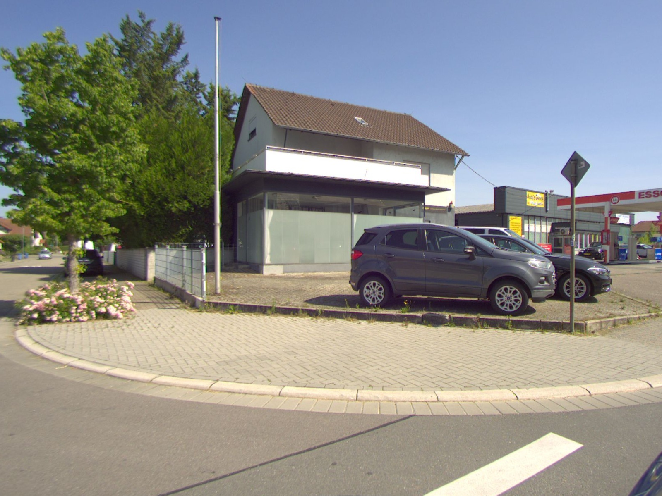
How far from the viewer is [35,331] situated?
7613 millimetres

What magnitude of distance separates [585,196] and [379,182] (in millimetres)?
21172

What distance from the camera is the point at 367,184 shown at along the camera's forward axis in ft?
55.1

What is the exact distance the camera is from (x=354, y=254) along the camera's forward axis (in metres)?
8.46

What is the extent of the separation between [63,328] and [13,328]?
1134 mm

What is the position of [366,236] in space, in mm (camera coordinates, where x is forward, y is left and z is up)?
(8433, -735, 229)

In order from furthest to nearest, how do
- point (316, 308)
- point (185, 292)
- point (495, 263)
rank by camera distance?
1. point (185, 292)
2. point (316, 308)
3. point (495, 263)

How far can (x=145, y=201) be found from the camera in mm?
17333

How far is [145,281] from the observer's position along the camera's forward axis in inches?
749

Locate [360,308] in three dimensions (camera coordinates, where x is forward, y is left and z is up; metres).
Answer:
(8.02, -0.60, -1.15)

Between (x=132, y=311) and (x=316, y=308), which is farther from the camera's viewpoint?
(x=132, y=311)

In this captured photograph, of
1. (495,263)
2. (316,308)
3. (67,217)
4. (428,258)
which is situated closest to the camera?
(495,263)

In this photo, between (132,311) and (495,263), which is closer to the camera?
(495,263)

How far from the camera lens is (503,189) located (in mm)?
34089

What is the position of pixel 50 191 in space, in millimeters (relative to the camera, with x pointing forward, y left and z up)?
(8422, 5564, 1075)

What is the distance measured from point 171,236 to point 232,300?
10.4 meters

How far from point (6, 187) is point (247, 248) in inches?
460

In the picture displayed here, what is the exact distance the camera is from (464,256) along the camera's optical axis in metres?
7.46

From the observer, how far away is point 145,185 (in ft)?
57.2

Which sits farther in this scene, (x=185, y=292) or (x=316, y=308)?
(x=185, y=292)

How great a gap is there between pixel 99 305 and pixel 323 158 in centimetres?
1025

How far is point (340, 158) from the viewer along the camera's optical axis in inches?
667

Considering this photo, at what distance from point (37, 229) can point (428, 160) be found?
19655mm
